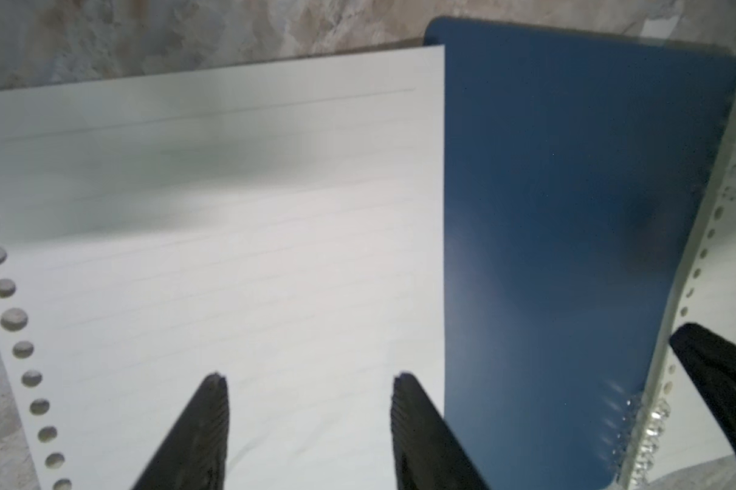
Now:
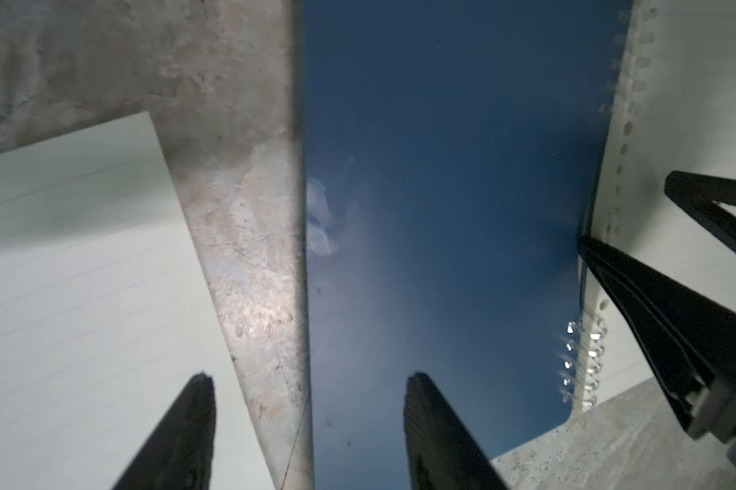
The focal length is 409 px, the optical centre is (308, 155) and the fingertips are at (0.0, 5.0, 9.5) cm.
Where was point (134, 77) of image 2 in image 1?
[433, 13]
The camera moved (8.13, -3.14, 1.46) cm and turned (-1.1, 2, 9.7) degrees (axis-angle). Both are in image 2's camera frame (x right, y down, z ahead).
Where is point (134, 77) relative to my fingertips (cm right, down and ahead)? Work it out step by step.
Same point in image 1: (433, 13)
Lens distortion: small
With the camera's turn undone = (433, 13) rotated by (1.1, -2, -9.7) degrees = (392, -12)
Disparity in x = 392 - 134 = 258 px
Pixels from centre = 392 - 308 = 84 px
Depth = (focal length * move right - pixels from centre * move ahead) / disparity = (409 * 8.13 - 84 * 1.46) / 258 = (3325.17 - 122.64) / 258 = 3202.53 / 258 = 12.4 cm
Right of the camera ≈ -5.3 cm
Down from the camera ≈ -2.2 cm
Offset = (right, down, depth) - fingertips = (-5.3, -2.2, 12.4) - (0.0, 5.0, 9.5) = (-5.3, -7.2, 2.9) cm
Between the fingers? no
